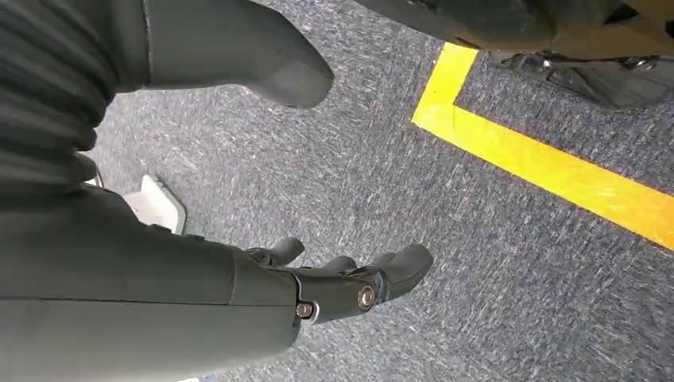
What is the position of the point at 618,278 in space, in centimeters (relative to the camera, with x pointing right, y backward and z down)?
(41.4, -50.1, 12.5)

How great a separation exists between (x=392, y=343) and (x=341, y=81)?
1.897 feet

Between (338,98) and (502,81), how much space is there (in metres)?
0.322

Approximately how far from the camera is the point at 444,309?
669 mm

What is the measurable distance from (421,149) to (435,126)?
4.8 cm

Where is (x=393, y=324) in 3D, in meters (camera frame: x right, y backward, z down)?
(0.122, -0.745, 0.284)

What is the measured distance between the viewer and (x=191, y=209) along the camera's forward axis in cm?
112.8

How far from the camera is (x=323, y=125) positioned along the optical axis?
767mm

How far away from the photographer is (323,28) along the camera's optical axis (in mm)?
728

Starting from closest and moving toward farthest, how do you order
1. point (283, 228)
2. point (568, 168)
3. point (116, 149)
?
point (568, 168)
point (283, 228)
point (116, 149)

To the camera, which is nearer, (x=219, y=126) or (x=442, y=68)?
(x=442, y=68)

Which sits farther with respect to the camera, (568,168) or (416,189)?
(416,189)

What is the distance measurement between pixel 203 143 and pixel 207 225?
25.7 centimetres

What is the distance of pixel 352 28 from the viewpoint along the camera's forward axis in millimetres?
689

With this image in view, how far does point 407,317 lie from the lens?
2.369 ft

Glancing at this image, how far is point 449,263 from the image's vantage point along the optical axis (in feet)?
2.110

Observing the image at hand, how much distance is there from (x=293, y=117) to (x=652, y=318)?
2.423 ft

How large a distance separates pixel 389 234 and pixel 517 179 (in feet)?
0.855

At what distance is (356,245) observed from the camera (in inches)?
29.82

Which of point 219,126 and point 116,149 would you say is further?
point 116,149

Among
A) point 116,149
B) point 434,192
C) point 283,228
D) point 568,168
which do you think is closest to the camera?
point 568,168

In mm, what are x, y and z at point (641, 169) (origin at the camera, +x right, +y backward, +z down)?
(416, -465, -33)

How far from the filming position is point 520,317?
59.0 centimetres
